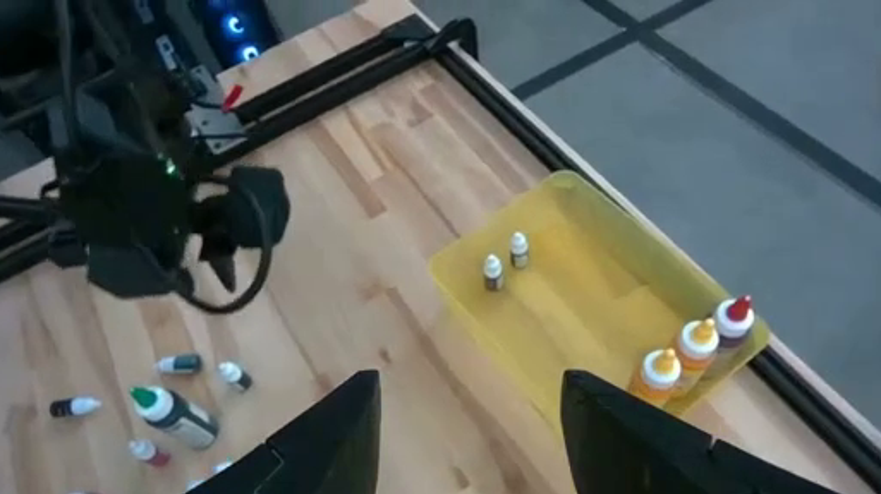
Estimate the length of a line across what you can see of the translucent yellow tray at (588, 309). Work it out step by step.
Actual size ≈ 19.5 cm
Edges: (491, 352), (641, 226)
Apparent size = √((641 - 491)² + (352 - 226)²) = 196 px
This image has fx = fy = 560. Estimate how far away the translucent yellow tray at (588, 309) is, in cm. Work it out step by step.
Depth = focal length × actual size / apparent size = 560 × 19.5 / 196 = 55.7 cm
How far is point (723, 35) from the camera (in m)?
1.957
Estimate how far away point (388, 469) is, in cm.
51.4
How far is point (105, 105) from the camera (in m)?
0.312
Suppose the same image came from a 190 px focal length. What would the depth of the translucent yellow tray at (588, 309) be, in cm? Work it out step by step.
Depth = focal length × actual size / apparent size = 190 × 19.5 / 196 = 18.9 cm
